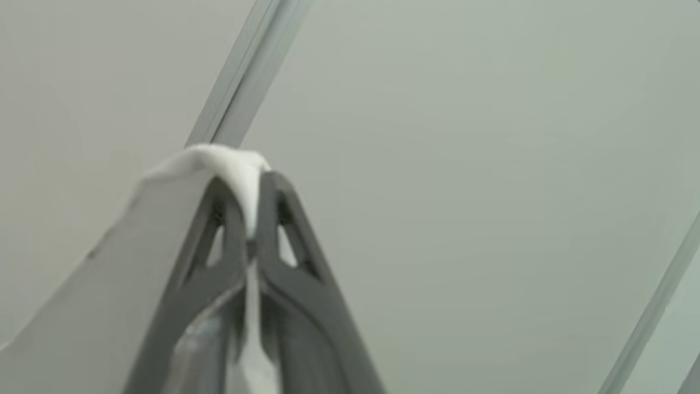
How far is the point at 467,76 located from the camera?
85.5 cm

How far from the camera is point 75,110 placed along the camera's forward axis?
0.590 metres

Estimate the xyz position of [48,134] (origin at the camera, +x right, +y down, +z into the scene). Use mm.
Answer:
(-314, -62, 583)

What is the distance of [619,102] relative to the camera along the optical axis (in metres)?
1.022

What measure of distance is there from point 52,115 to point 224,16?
0.217 metres

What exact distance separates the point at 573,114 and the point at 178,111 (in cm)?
63.6

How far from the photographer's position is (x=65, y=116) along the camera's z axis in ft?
1.924

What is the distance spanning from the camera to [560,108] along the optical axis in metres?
0.962

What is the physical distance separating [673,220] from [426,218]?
55.9 cm

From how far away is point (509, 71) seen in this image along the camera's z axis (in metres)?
0.891

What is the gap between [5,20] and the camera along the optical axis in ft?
1.710

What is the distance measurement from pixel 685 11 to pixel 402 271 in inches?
25.39

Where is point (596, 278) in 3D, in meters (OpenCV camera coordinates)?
(0.425, 0.137, 1.138)

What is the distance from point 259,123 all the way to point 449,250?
0.381 metres

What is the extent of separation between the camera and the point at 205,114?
0.673m

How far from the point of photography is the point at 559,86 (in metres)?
0.948

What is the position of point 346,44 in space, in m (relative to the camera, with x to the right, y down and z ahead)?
(-0.003, -0.192, 0.745)

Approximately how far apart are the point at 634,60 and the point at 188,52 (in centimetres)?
74.3
